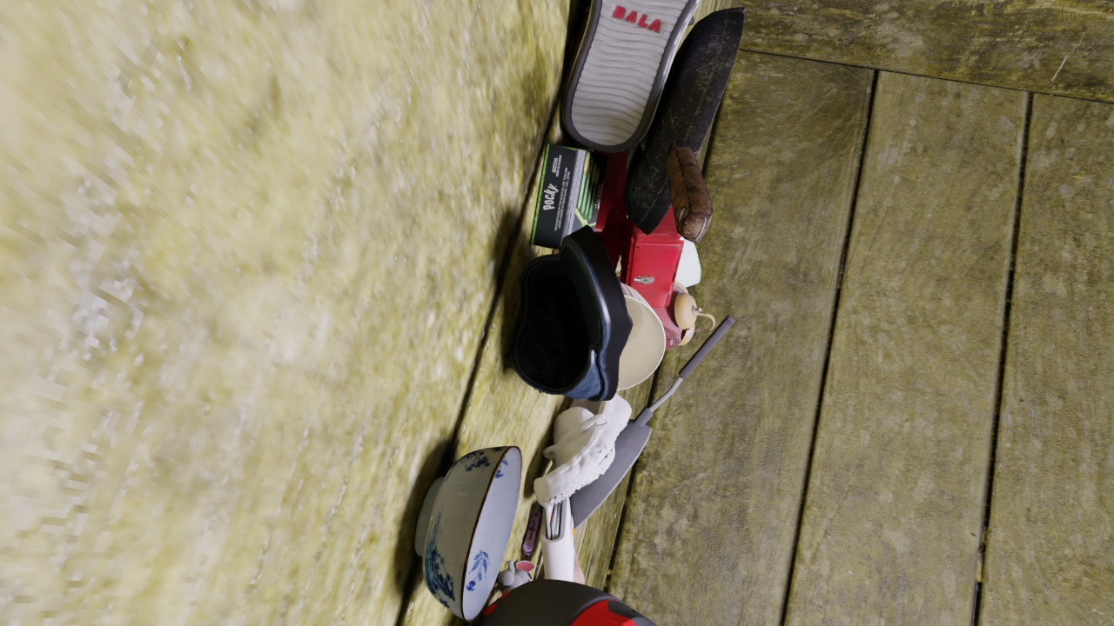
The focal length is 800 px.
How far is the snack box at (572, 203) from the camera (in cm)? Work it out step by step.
Edges: (568, 146), (554, 250)
Real size ≈ 9.1 cm
Size in pixels = √((568 − 554)² + (250 − 146)²) = 105 px
Depth = focal length × real size ÷ size in pixels = 800 × 9.1 ÷ 105 = 69.3 cm
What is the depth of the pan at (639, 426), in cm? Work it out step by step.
Edges: (729, 315), (573, 519)
Real size ≈ 33.9 cm
Size in pixels = √((729 − 573)² + (519 − 315)²) = 257 px
Depth = focal length × real size ÷ size in pixels = 800 × 33.9 ÷ 257 = 105.5 cm
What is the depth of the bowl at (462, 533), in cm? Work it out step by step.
Edges: (510, 446), (464, 620)
Real size ≈ 11.8 cm
Size in pixels = √((510 − 464)² + (620 − 446)²) = 180 px
Depth = focal length × real size ÷ size in pixels = 800 × 11.8 ÷ 180 = 52.4 cm
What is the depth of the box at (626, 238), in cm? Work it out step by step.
Edges: (606, 162), (671, 296)
Real size ≈ 16.0 cm
Size in pixels = √((671 − 606)² + (296 − 162)²) = 149 px
Depth = focal length × real size ÷ size in pixels = 800 × 16.0 ÷ 149 = 85.9 cm
